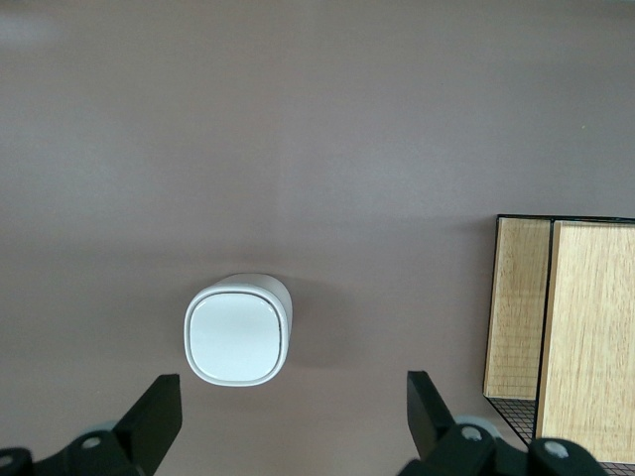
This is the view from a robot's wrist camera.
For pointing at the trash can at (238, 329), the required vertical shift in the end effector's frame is down.
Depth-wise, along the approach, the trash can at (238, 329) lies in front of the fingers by 13 inches.
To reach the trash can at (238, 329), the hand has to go left.
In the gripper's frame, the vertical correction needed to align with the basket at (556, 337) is 4 inches down.
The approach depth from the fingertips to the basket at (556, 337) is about 11 inches.
